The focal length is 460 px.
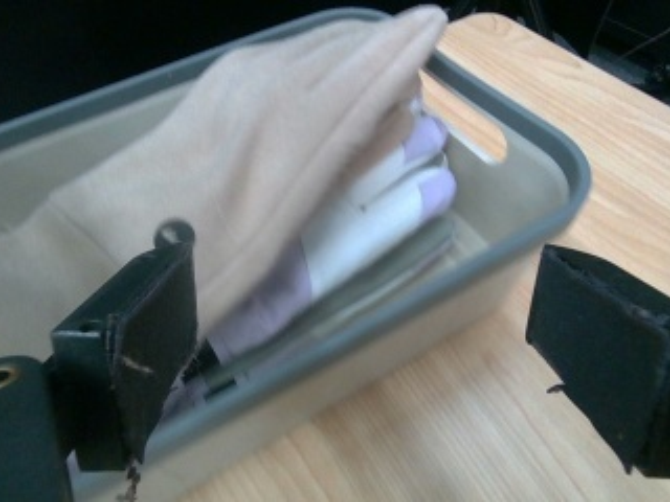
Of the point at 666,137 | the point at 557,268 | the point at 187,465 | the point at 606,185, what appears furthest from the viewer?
the point at 666,137

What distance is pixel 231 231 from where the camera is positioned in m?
0.19

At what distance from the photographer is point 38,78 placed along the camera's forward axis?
89.7 cm

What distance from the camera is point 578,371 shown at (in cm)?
8.1

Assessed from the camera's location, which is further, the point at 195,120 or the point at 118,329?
the point at 195,120

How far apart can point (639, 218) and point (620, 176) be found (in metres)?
0.04

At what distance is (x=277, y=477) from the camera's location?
205 mm

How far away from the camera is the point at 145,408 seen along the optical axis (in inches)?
2.77

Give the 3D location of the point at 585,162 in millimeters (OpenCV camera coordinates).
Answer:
(103, -37, 190)

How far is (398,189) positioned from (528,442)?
132 mm

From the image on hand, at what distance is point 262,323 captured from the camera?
18.7cm

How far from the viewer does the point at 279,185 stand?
192mm

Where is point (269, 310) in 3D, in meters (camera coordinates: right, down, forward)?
(-0.028, 0.025, 0.189)

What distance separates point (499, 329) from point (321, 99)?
0.15 meters

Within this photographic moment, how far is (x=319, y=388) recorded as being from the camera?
18.4 cm

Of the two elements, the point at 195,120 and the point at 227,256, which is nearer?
the point at 227,256

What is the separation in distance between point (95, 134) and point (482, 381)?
246 mm

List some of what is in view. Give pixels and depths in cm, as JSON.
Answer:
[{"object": "grey bin", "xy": [511, 157], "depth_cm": 22.8}]
